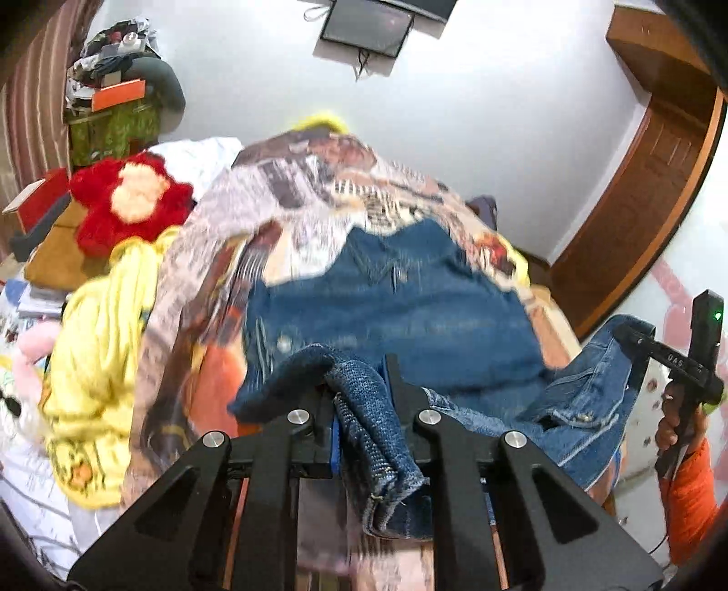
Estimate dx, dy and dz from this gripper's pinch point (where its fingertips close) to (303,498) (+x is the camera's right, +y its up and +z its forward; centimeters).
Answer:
(-5.5, -14.9, 6.6)

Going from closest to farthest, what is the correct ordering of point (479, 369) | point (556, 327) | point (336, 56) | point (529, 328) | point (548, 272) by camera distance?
point (479, 369)
point (529, 328)
point (556, 327)
point (336, 56)
point (548, 272)

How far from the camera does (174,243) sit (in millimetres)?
364

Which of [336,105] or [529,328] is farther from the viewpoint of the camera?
[336,105]

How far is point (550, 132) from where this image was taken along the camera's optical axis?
133.9 centimetres

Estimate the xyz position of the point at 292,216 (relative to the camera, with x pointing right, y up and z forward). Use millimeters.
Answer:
(-138, 145, 508)

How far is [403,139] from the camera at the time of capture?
1.428 meters

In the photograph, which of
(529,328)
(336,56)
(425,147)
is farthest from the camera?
(425,147)

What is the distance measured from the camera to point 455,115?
1312 millimetres

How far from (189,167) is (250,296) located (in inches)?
22.52

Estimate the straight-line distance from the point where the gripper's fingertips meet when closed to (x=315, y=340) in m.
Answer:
0.195

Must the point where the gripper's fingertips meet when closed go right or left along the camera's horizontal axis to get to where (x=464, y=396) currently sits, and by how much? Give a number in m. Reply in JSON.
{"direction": "right", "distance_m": 0.119}

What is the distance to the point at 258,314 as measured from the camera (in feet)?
1.064

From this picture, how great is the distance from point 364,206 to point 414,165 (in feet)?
3.843

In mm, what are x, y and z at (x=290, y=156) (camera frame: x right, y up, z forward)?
(-194, 350, 643)

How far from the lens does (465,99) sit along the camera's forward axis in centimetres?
124.0

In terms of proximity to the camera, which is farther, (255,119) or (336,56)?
(255,119)

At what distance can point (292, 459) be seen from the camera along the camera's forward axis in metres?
0.063

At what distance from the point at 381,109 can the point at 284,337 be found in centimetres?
145.2

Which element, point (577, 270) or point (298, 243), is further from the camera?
point (577, 270)

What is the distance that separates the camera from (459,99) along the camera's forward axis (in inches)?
48.83

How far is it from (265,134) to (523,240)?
2.041 m

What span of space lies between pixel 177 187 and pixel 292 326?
43.7cm

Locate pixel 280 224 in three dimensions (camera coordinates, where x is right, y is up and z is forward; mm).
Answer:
(-151, 121, 475)

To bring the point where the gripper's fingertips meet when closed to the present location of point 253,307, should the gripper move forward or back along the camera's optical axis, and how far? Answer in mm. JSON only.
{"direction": "forward", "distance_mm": 199}

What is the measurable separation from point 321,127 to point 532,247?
1908 millimetres

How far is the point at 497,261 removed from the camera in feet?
2.084
